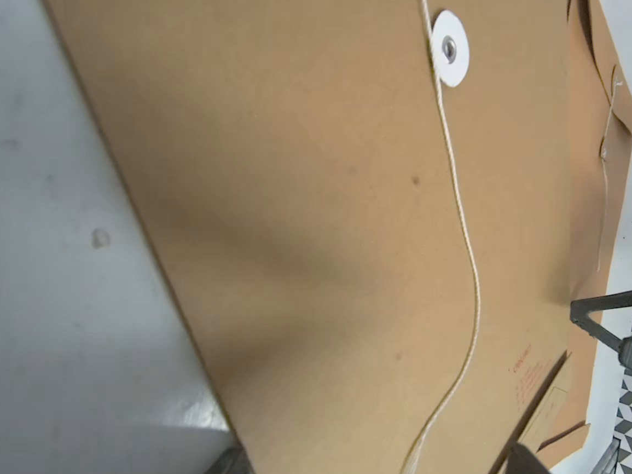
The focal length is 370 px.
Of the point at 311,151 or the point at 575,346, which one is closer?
the point at 311,151

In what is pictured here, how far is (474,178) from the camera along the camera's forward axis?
0.165 metres

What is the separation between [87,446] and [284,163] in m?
0.071

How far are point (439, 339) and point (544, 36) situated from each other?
173mm

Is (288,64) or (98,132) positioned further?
(288,64)

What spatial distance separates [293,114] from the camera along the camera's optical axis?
9.9 centimetres

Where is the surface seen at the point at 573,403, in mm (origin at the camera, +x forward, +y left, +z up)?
(337, -254, -153)

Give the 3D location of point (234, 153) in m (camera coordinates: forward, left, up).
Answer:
(0.090, 0.019, 0.018)

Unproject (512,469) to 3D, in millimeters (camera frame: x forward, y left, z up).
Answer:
(80, -46, -50)

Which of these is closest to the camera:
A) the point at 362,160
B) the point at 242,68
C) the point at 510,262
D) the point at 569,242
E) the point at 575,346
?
the point at 242,68

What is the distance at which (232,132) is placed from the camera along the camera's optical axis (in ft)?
0.291

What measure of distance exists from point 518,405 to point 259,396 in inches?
8.51

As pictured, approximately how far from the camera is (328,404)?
11.9 cm

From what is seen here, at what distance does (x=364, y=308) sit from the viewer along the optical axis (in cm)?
12.5

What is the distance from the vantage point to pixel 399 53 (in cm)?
12.3

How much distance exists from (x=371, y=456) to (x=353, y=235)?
8.0 cm

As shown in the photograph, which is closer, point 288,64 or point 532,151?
point 288,64

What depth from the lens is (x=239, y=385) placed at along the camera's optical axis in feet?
0.317

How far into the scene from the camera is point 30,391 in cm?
6.9

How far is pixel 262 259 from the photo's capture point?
9.8 cm

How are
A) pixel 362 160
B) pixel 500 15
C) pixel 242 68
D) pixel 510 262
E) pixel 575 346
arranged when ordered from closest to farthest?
1. pixel 242 68
2. pixel 362 160
3. pixel 500 15
4. pixel 510 262
5. pixel 575 346

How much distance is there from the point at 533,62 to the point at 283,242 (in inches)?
7.26

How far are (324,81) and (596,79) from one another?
28.4 centimetres
